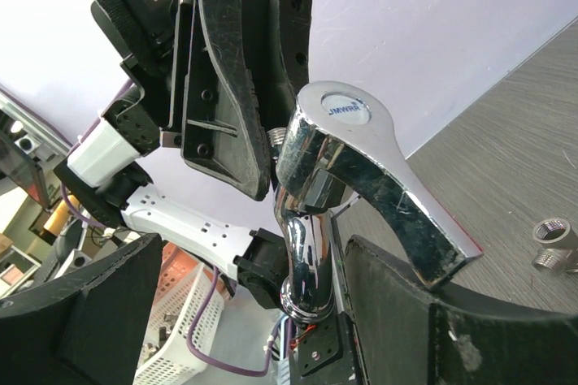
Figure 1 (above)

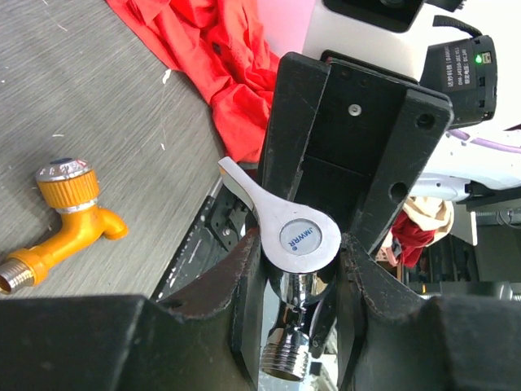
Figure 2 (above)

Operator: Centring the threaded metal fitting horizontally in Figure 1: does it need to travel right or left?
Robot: left
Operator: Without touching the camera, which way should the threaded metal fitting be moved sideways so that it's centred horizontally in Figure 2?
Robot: right
